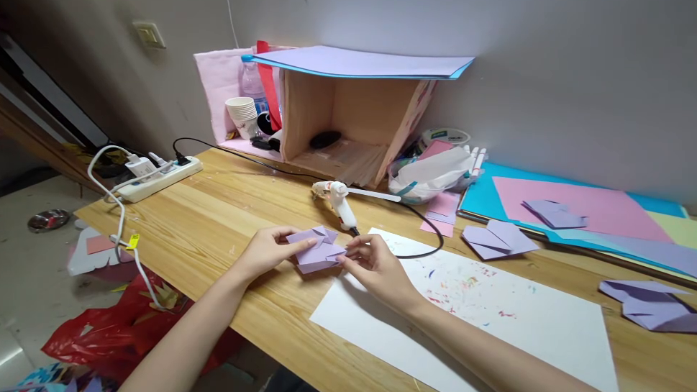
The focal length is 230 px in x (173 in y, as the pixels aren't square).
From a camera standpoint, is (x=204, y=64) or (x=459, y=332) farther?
(x=204, y=64)

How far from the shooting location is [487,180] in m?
0.518

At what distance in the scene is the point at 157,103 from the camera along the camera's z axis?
915 mm

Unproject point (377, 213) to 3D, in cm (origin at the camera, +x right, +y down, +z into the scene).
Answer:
(4.8, 4.3, 43.4)

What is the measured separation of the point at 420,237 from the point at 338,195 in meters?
0.167

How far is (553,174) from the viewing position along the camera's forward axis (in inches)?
21.02

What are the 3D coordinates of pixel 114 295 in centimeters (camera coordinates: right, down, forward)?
(-106.8, 60.5, 80.4)

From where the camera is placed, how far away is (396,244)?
0.381 m

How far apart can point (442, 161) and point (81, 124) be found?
2088 mm

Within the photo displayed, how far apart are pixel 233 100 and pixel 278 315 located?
602 millimetres

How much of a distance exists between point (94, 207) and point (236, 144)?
0.365 meters

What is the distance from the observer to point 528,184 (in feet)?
1.704

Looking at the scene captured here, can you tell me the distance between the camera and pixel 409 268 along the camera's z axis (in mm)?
349

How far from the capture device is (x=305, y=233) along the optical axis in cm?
31.3

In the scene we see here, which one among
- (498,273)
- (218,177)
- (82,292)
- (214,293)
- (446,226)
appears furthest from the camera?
(82,292)

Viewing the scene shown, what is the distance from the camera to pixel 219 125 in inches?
21.54

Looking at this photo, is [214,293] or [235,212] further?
[235,212]

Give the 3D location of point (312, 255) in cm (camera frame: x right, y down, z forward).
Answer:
(-5.0, 11.1, 30.7)

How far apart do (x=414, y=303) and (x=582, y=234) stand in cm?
33.6

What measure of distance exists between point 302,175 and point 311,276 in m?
0.291

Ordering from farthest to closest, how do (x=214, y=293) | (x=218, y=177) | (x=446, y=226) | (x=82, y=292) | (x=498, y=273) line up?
(x=82, y=292) > (x=218, y=177) > (x=446, y=226) > (x=498, y=273) > (x=214, y=293)

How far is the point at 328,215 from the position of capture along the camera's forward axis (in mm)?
409

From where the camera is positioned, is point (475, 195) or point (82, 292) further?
point (82, 292)
